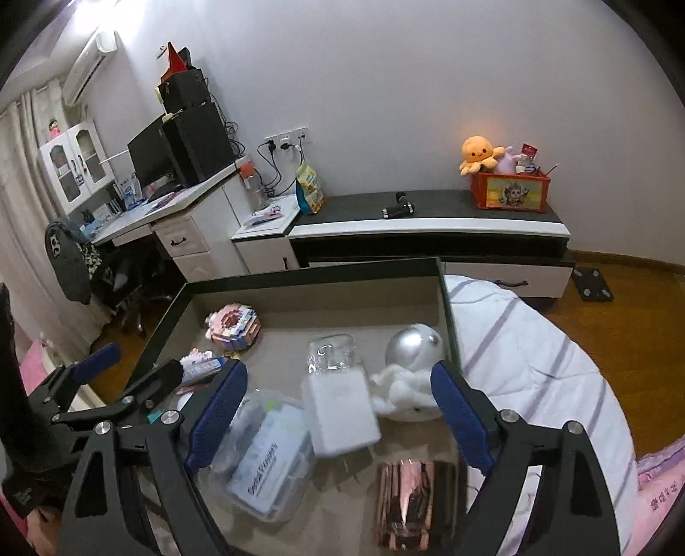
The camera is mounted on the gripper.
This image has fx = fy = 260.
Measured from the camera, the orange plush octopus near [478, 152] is 31.9 in away.
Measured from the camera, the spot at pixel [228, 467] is 5.5 in away.
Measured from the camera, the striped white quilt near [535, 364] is 6.6 in away.
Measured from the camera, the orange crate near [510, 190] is 32.5 in away.
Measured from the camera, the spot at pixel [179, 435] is 2.4 in away.
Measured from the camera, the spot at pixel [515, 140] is 32.5 in away.
